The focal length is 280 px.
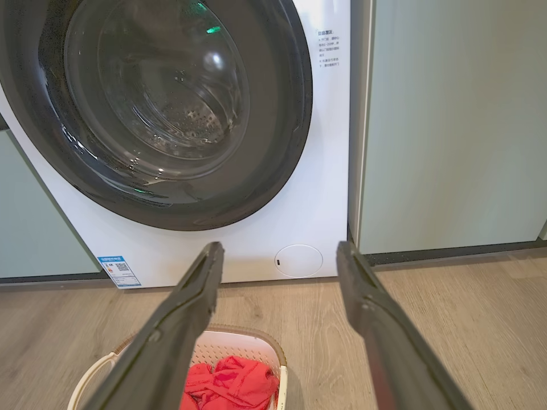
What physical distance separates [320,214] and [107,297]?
2.085ft

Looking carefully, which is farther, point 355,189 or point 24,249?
point 24,249

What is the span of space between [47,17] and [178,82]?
0.625ft

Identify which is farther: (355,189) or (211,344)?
(355,189)

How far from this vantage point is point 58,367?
0.620 meters

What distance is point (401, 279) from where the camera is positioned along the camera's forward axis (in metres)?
0.690

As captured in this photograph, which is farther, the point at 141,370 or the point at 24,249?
the point at 24,249

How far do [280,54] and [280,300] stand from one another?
21.06 inches

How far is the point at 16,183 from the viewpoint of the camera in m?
0.579

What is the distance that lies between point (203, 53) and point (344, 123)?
25.1cm

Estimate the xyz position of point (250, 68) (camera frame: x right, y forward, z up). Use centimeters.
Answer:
(-3.4, 40.8, 19.9)

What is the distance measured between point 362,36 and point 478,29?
178 mm

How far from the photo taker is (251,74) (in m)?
0.412

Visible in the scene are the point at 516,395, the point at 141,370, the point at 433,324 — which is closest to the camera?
the point at 141,370

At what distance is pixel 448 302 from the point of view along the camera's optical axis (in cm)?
62.0

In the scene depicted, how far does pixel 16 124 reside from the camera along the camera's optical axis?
491 millimetres

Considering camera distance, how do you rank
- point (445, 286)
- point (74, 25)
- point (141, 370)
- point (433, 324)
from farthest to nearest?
point (445, 286) → point (433, 324) → point (74, 25) → point (141, 370)

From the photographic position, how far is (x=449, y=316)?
593mm

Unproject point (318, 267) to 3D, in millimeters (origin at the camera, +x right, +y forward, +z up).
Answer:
(107, 677, -150)

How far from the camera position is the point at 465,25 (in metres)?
0.405

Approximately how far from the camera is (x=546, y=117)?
0.480m

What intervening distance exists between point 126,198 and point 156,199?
0.057 m

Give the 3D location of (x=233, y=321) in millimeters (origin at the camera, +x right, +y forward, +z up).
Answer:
(-94, 657, -272)
